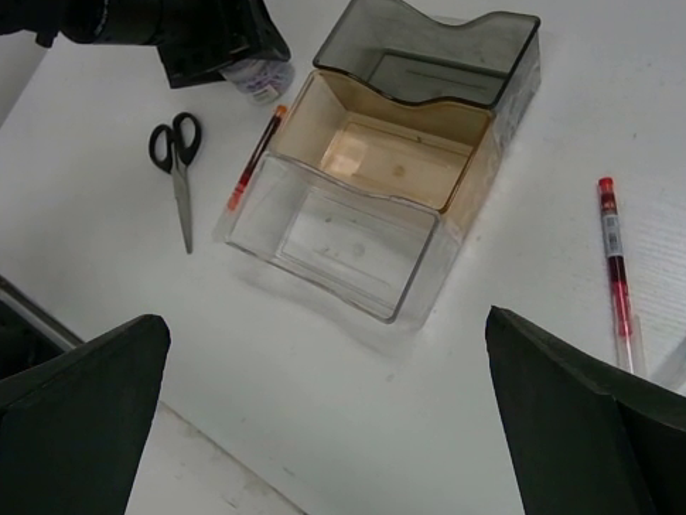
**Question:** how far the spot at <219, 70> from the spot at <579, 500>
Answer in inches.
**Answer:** 17.8 inches

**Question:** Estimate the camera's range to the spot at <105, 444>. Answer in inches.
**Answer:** 4.4 inches

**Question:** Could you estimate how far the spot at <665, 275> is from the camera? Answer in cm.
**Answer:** 35.8 centimeters

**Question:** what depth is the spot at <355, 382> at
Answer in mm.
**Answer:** 423 millimeters

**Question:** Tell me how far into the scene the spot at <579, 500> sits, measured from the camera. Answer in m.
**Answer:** 0.091 meters

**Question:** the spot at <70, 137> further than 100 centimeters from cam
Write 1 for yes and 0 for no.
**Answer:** 0

